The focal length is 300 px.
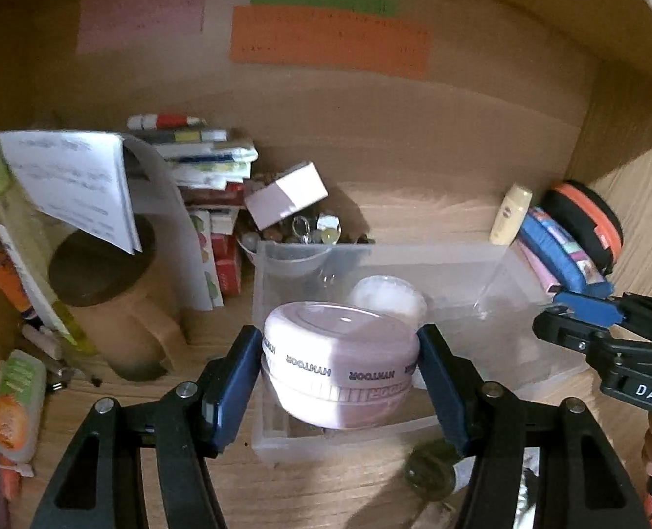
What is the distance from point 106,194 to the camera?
0.118m

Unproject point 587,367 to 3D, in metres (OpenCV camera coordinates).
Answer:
(0.211, 0.088, 0.165)

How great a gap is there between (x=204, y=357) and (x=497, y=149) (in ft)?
1.411

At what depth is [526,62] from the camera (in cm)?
25.8

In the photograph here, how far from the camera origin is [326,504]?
15.9 cm

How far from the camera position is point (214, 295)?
27.6cm

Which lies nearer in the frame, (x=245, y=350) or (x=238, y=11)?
(x=245, y=350)

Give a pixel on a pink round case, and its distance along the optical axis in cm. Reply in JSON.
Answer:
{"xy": [340, 354], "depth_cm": 8.9}

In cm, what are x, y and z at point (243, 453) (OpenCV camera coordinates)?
(-6.2, 13.8, 18.3)

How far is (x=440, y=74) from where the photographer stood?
270mm

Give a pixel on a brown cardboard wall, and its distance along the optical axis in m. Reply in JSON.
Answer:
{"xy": [438, 100], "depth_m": 0.293}

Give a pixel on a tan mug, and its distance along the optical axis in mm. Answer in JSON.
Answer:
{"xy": [110, 290], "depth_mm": 148}

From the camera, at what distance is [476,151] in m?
0.344

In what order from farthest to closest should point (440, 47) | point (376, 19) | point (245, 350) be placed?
point (440, 47)
point (376, 19)
point (245, 350)

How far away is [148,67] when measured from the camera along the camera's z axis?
0.213 m

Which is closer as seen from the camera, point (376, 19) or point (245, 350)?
point (245, 350)

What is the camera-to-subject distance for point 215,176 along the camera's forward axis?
7.96 inches

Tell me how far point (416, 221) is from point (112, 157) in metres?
0.372

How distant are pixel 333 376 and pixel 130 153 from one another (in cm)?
15.8

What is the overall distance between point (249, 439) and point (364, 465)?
8.7 cm
